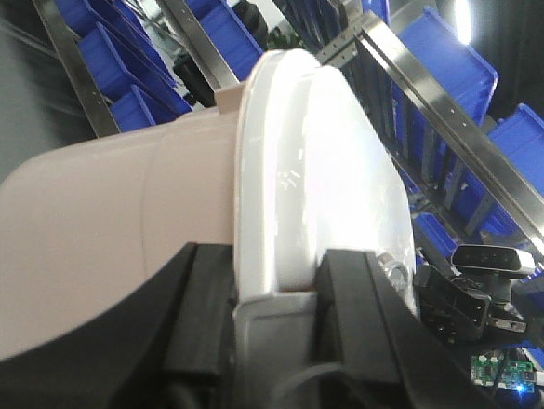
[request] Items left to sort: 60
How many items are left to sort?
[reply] There are 60 items left to sort.
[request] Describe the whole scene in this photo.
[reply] A large, smooth object in pale pink and white fills the middle of the view, right up against the dark gripper at the bottom. Behind it, blue plastic bins sit on metal racks that look tilted from this angle. Some dark equipment and a small green circuit board with lights are at the right edge.
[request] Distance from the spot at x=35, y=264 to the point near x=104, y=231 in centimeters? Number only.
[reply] 3.5
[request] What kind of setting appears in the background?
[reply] It looks like an indoor storage or work area with metal racks.
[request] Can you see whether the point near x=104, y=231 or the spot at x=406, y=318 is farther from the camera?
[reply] point near x=104, y=231
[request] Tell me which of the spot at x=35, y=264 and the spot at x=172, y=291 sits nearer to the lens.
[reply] spot at x=172, y=291
